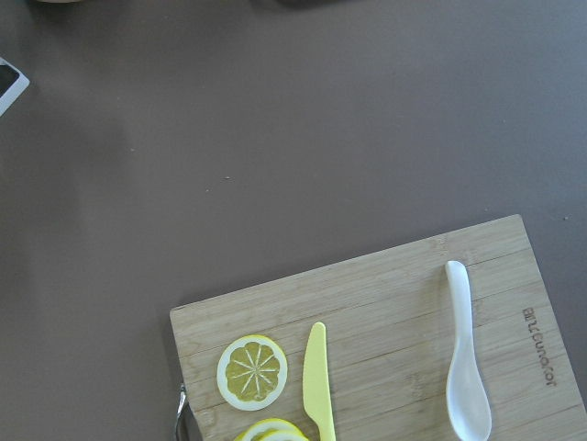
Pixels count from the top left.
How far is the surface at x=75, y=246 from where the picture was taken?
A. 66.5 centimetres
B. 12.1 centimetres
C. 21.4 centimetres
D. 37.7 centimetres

D.

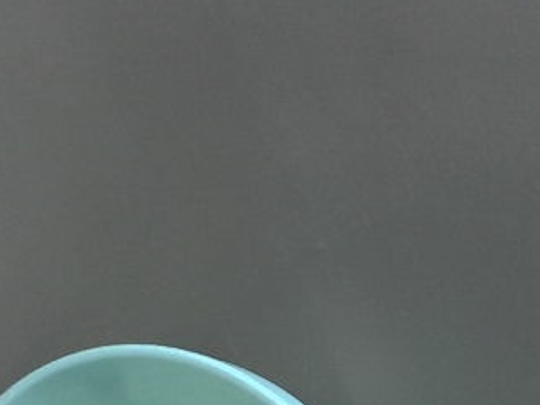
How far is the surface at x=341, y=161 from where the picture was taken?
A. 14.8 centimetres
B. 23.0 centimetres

B.

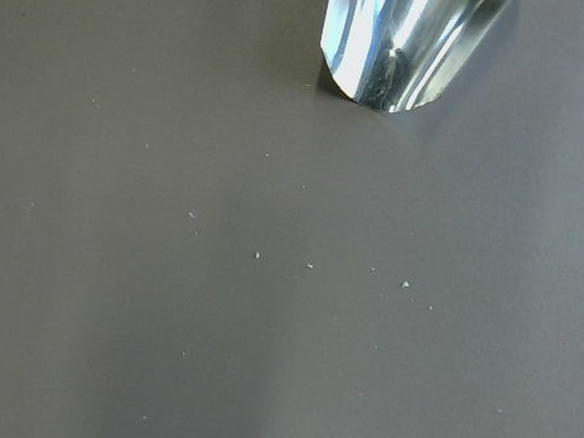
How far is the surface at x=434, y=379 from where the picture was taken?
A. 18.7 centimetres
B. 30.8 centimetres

B.

